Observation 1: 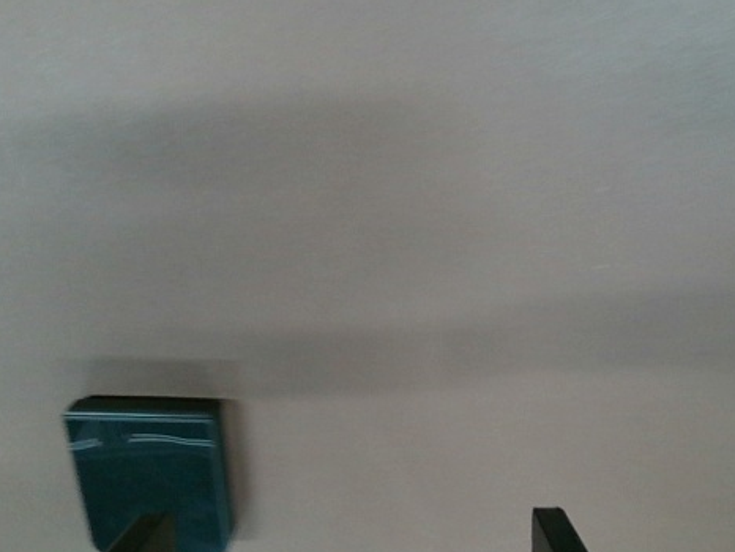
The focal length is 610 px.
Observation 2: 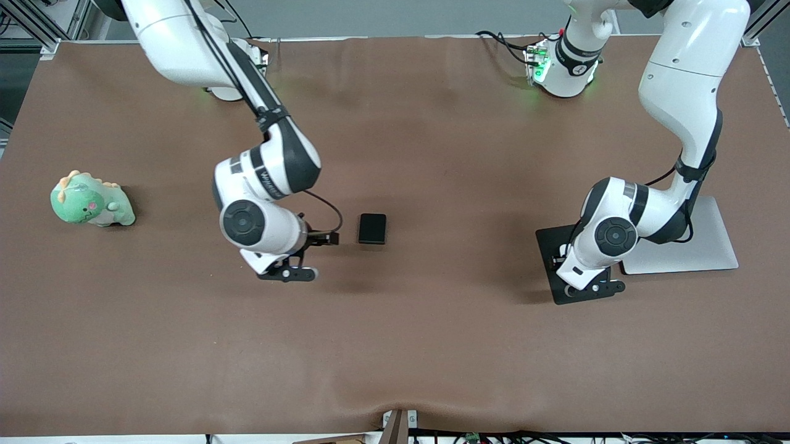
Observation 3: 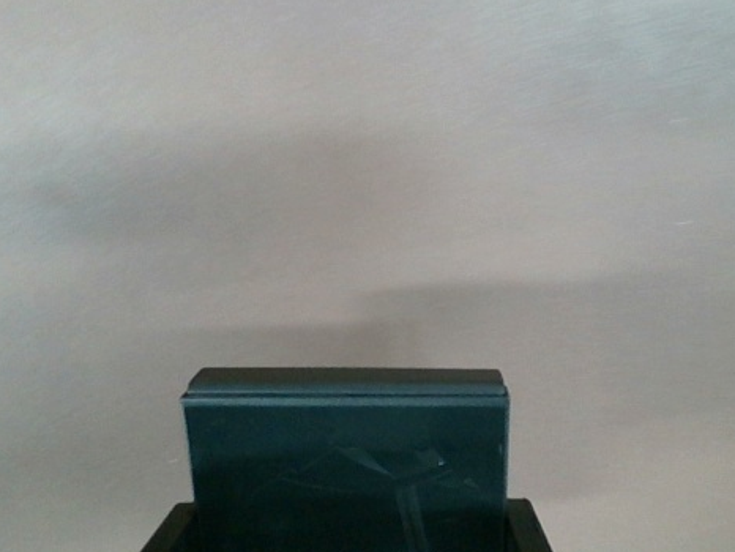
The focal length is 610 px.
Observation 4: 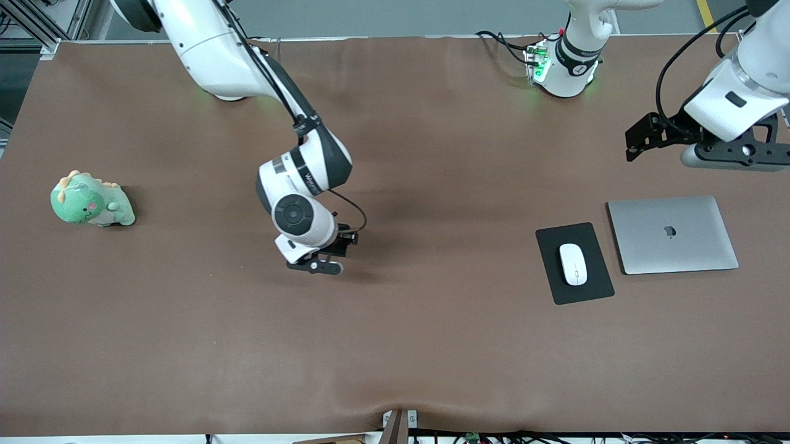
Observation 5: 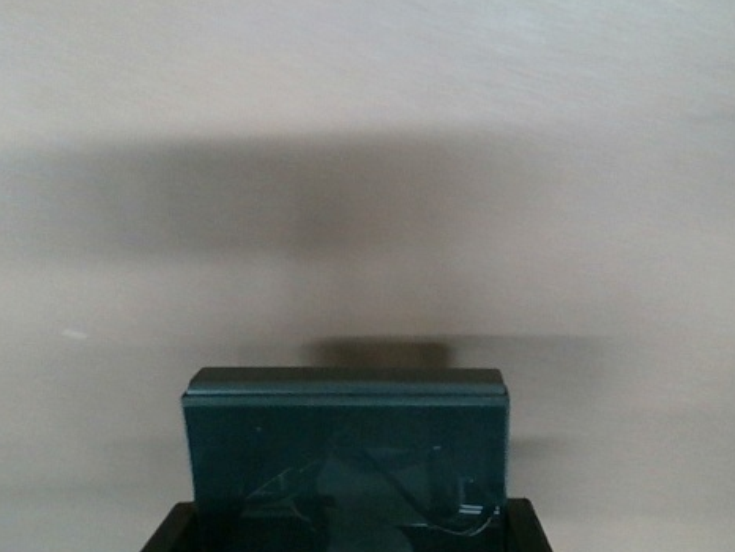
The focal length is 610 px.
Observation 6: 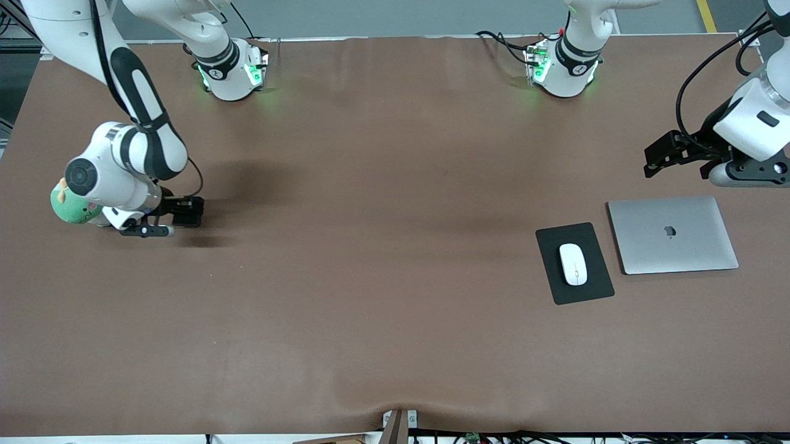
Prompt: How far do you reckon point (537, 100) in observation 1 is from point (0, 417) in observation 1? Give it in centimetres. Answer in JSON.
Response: {"answer_cm": 29}

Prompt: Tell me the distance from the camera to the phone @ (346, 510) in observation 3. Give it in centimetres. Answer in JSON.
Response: {"answer_cm": 13}

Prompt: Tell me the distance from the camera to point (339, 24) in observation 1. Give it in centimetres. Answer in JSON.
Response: {"answer_cm": 24}

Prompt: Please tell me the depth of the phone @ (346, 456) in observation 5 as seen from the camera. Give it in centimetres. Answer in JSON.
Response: {"answer_cm": 13}

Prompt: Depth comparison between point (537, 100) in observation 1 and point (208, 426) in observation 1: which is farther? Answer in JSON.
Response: {"answer": "point (208, 426) in observation 1"}

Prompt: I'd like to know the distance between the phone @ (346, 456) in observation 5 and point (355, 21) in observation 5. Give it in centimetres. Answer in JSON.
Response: {"answer_cm": 10}

